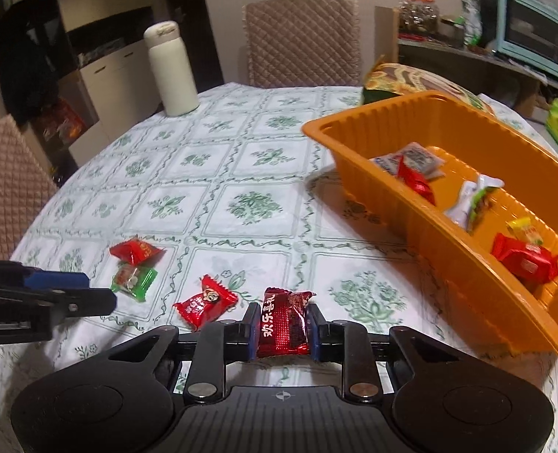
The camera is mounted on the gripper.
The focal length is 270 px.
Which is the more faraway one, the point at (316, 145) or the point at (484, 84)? point at (484, 84)
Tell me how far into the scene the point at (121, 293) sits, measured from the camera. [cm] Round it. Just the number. 21
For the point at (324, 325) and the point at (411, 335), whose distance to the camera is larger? point at (324, 325)
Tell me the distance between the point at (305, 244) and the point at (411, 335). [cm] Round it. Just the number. 14
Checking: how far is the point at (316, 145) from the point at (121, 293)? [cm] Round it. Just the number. 26
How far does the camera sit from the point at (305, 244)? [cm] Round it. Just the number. 22
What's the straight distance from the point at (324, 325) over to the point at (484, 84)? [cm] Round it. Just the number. 143
